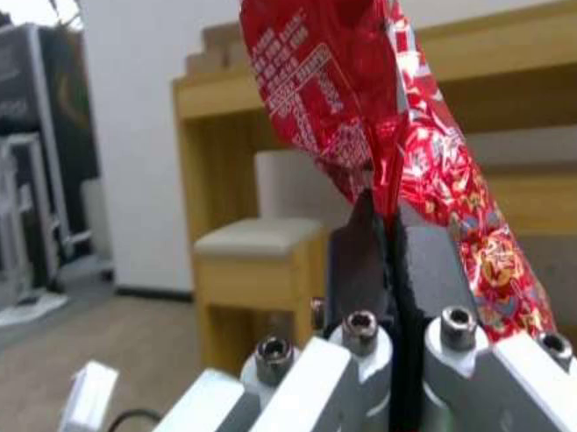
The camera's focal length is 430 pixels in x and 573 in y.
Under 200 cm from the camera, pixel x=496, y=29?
Yes.
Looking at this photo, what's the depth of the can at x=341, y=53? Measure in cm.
13.1 cm.
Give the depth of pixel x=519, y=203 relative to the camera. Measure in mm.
893 mm.
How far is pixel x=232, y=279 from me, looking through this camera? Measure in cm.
121.3 cm.
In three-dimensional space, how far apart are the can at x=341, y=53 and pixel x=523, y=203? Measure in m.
0.910 m.
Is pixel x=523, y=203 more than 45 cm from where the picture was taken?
Yes.
